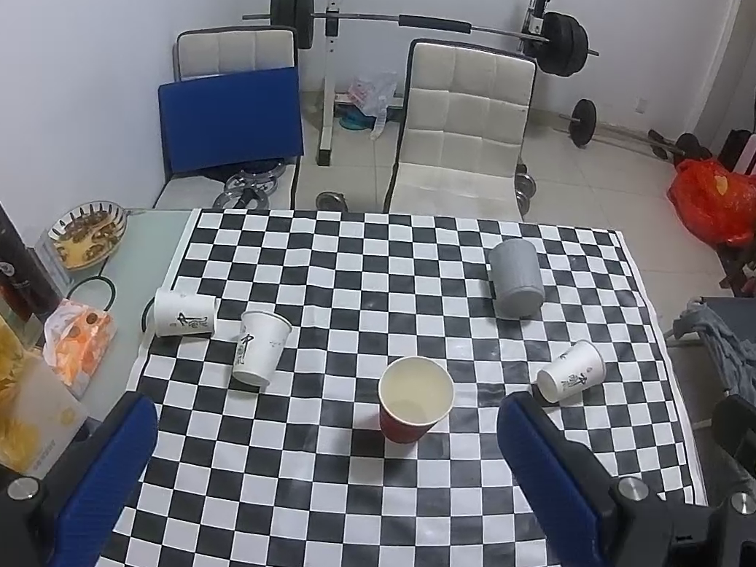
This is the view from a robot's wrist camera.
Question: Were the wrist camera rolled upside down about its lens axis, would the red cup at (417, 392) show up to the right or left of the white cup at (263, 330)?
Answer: Left.

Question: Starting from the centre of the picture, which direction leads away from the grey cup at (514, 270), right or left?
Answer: Left.

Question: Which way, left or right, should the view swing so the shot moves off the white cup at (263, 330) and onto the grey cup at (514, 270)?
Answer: Right.

